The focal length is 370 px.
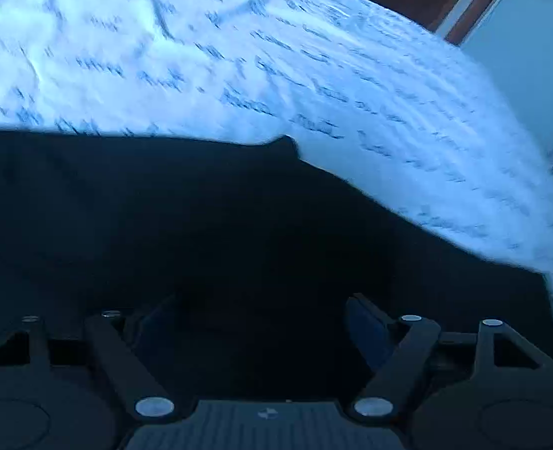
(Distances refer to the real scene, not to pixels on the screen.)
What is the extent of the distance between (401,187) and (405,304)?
0.11 m

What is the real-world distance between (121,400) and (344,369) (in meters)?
0.14

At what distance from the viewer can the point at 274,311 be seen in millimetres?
186

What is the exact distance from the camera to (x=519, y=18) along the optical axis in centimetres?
99.3

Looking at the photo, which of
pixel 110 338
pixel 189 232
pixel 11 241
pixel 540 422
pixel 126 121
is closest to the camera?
pixel 540 422

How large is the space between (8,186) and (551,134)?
1.20 metres

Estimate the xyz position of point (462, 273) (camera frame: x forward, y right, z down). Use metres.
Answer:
(0.265, 0.144, 0.038)

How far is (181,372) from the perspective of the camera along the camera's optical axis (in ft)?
0.49

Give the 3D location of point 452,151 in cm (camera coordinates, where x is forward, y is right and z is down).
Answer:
(38.2, 19.7, -8.1)

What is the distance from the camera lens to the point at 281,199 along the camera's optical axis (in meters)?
0.23

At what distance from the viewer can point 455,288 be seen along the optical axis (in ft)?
0.83

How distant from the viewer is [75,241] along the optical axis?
16.1 cm

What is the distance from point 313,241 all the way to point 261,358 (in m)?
0.08

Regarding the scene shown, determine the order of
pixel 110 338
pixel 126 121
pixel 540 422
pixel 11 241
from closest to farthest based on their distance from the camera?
pixel 540 422 < pixel 110 338 < pixel 11 241 < pixel 126 121

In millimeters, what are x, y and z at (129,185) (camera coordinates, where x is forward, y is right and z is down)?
(191, -79, -21)

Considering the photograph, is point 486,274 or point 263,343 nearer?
point 263,343

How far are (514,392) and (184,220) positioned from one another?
16.9cm

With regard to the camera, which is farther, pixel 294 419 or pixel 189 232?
pixel 189 232

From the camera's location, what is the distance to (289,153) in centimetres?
24.8

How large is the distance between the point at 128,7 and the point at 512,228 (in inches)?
17.79

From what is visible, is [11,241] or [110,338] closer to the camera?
[110,338]

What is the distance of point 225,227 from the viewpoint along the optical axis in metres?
0.20

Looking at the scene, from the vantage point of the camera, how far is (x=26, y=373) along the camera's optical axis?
6.2cm
